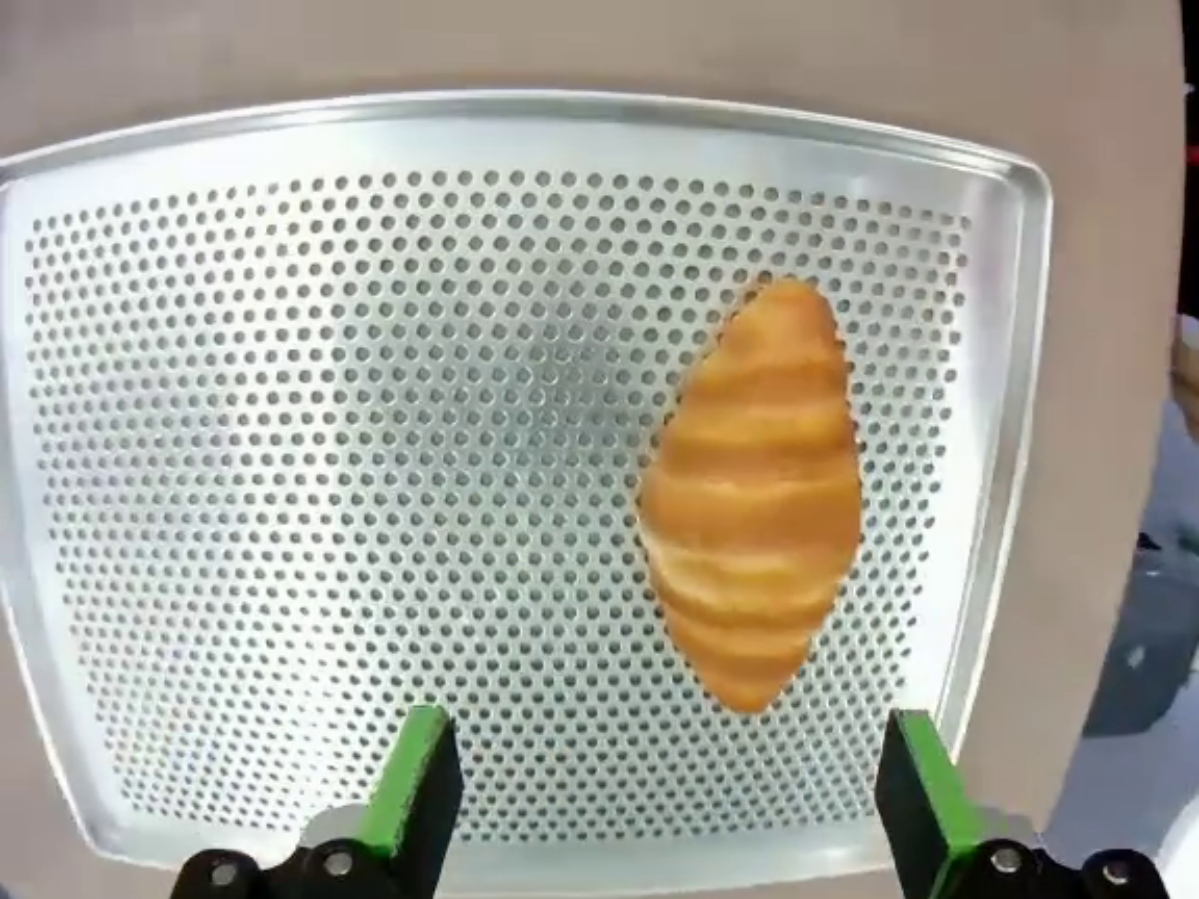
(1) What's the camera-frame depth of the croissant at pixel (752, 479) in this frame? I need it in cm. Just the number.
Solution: 21.4
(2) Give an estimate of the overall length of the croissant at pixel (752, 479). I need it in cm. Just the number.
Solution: 11.9
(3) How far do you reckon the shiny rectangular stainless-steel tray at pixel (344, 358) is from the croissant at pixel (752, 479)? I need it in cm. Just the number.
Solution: 13.6
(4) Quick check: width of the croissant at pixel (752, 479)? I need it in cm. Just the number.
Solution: 6.6
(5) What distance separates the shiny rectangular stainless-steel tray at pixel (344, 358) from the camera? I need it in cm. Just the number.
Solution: 22.6
